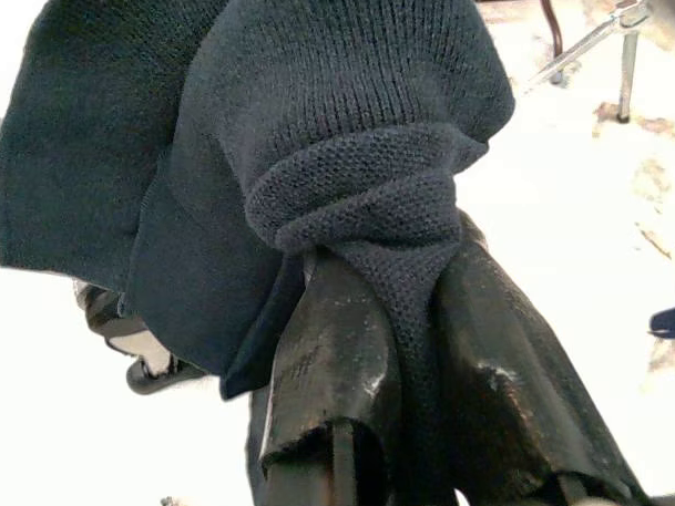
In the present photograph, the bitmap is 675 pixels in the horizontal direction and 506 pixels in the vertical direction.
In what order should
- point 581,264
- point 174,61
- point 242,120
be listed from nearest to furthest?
point 242,120
point 174,61
point 581,264

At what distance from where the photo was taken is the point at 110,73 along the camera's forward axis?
0.367ft

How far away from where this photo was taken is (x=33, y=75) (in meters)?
0.109

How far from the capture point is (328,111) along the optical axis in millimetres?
69

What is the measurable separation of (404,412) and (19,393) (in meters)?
0.865

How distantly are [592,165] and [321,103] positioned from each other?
3.802 feet

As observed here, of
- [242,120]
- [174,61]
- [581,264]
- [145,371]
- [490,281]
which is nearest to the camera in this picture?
[490,281]

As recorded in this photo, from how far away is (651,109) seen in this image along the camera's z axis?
1.152 m

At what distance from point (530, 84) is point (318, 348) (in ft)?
3.470

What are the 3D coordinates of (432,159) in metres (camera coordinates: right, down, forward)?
(0.014, -0.014, 0.067)

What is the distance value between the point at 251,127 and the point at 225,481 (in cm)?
74.2

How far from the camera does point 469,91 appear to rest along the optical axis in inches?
3.19

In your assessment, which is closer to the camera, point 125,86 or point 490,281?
point 490,281

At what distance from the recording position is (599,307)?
0.885 metres

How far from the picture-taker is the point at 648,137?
1.105 m

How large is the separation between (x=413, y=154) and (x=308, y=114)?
18mm

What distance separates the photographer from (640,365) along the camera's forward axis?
0.842 metres

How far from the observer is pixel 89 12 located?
0.103 m

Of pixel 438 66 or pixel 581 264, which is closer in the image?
pixel 438 66

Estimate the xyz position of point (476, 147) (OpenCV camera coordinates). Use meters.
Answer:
(0.026, -0.020, 0.085)

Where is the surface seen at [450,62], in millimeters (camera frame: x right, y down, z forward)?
(19, -33, 76)

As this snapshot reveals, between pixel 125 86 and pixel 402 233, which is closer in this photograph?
pixel 402 233
